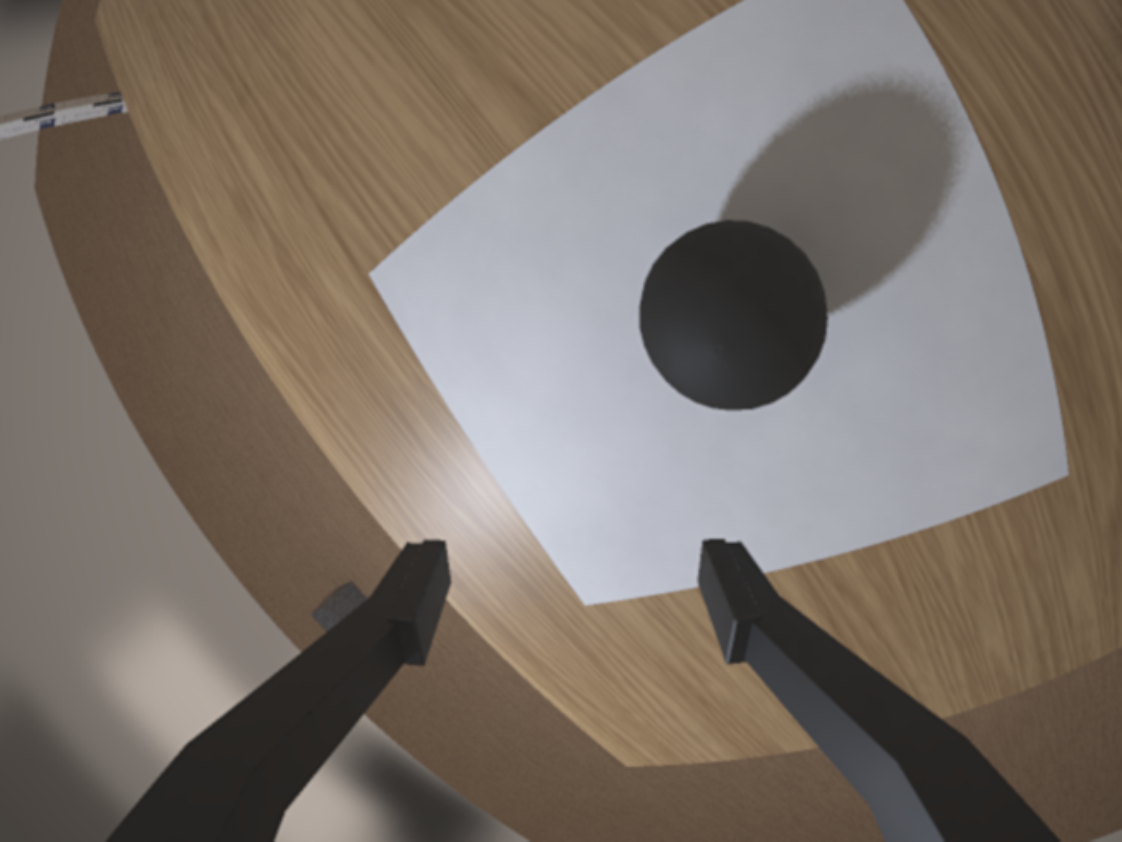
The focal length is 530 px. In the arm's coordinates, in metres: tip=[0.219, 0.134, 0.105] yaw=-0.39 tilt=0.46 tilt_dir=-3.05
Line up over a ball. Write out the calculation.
Ball: pixel (733, 314)
Spot straight below the gripper: (676, 390)
Gap right in the image ≈ 0.020 m
Gap up in the image ≈ 0.041 m
Image right, in the arm's axes = (cos(yaw), sin(yaw)) = (cos(-0.39), sin(-0.39)) = (0.925, -0.380)
Image up, in the arm's axes = (-sin(yaw), cos(yaw)) = (0.380, 0.925)
Move = gap right × image right + gap up × image up = 0.020 × (0.925, -0.380) + 0.041 × (0.380, 0.925) = (0.034, 0.030) m
Goal = tip + move = (0.219, 0.134) + (0.034, 0.030) = (0.253, 0.164) m
Length of the move = √(0.034² + 0.030²) = 0.045 m
Lined up before the move (within 0.02 m)? 0.045 ≥ 0.02, so no
